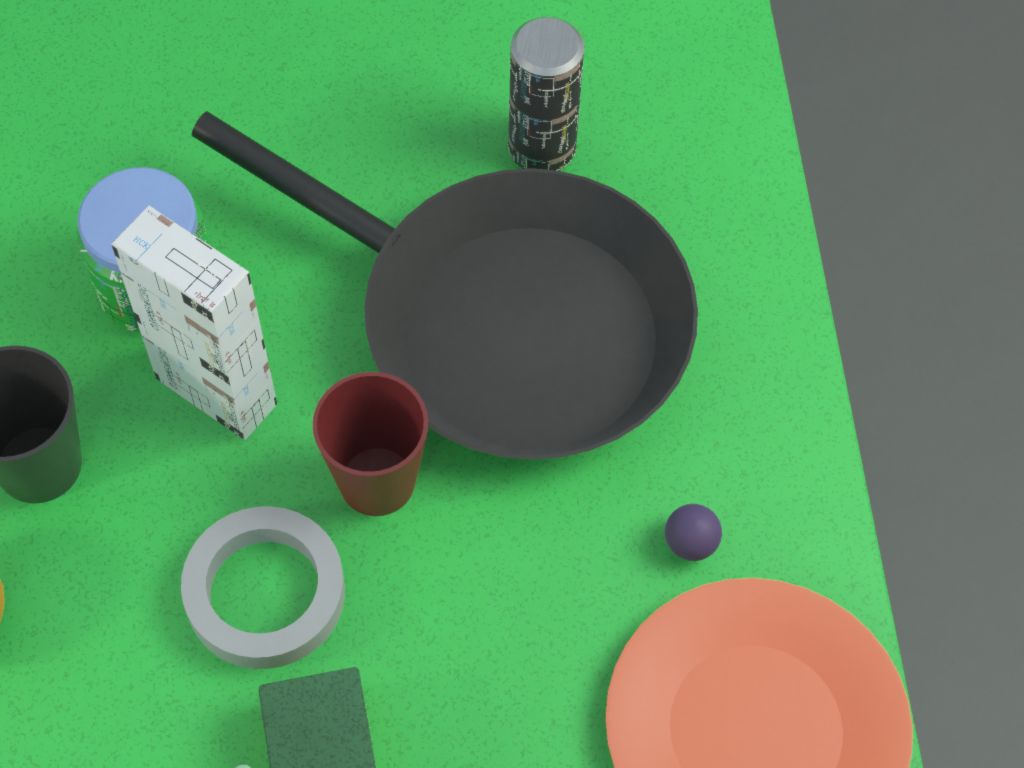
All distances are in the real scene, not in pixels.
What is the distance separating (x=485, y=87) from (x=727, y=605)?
47.2 centimetres

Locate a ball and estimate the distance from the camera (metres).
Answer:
[693,532], 1.276 metres

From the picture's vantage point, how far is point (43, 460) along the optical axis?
124.8 cm

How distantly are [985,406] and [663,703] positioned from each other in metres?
1.041

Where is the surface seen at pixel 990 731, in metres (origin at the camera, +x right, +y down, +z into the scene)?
(0.510, 0.370, 1.996)

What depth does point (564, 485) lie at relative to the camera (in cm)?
133.2

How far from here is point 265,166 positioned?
1.377 m

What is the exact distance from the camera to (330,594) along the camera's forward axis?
126.6 centimetres

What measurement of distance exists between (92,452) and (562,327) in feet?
1.156

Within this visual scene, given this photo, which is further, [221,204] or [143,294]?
[221,204]

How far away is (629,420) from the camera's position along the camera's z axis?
132.5cm

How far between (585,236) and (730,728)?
0.392 m

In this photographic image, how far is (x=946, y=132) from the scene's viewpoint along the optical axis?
2349 millimetres

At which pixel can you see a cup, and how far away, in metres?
(32, 422), 1.335 metres

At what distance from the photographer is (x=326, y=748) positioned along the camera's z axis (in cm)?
120.0

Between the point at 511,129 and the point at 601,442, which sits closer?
the point at 601,442

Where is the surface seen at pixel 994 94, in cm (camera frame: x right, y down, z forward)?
(61.3, -36.8, 237.7)

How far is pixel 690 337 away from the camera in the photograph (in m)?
1.339

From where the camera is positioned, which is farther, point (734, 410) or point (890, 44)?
point (890, 44)
